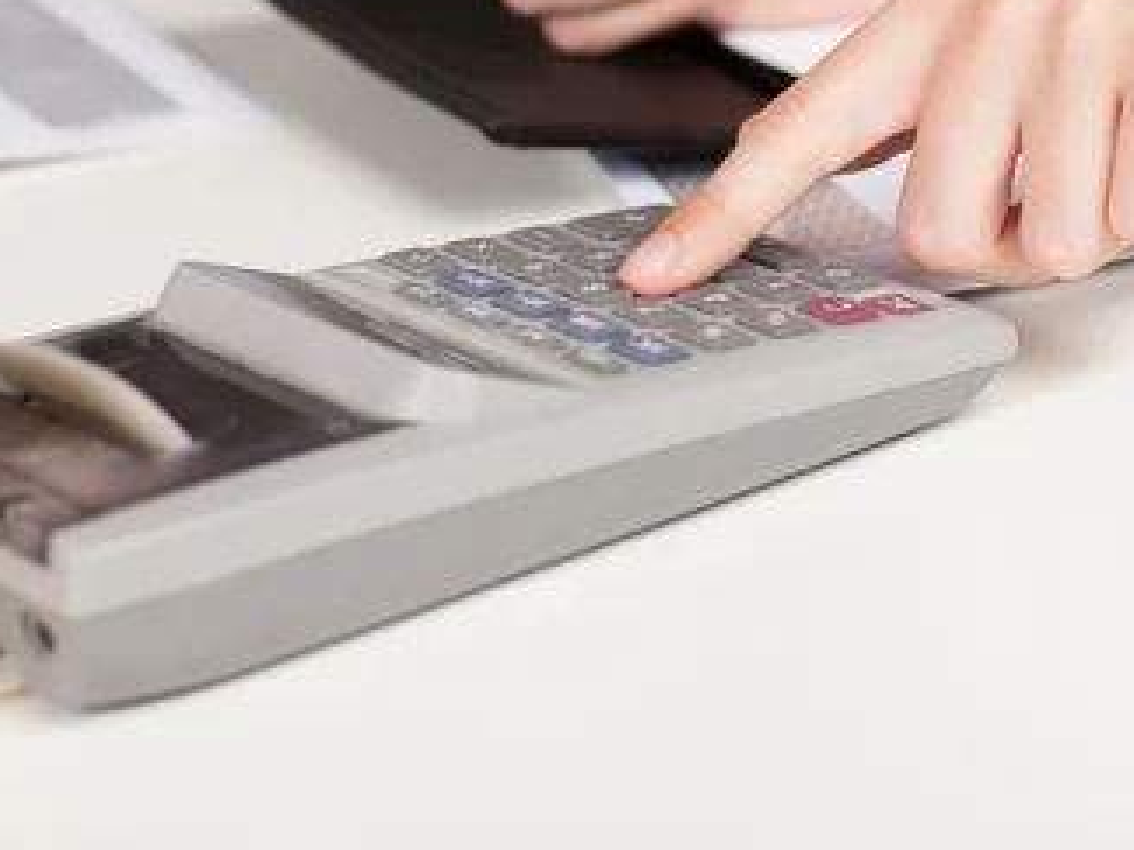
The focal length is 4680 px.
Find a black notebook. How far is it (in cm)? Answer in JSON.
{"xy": [516, 61], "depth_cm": 132.5}
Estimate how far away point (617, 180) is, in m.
1.30
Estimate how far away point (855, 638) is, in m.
1.06
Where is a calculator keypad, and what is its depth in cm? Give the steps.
Pixel: (621, 323)
Edge pixels: (341, 274), (929, 309)
Size in the image = √((929 - 341)² + (309 - 274)²) = 589 px
Real size ≈ 14.5 cm
Depth = focal length · real size / size in the image = 4680 · 14.5 / 589 = 115.2 cm
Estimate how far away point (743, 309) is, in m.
1.14
